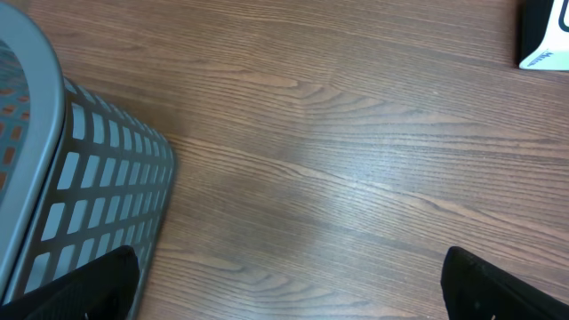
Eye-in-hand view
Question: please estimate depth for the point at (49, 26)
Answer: Maybe 48.1 cm.

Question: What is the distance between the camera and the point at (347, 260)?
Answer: About 41.1 cm.

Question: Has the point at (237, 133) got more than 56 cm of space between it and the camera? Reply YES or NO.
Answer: NO.

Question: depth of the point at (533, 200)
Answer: The depth is 39.7 cm.

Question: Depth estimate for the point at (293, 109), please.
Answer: Looks like 43.5 cm.

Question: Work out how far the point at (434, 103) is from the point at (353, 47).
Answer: About 14.5 cm apart.

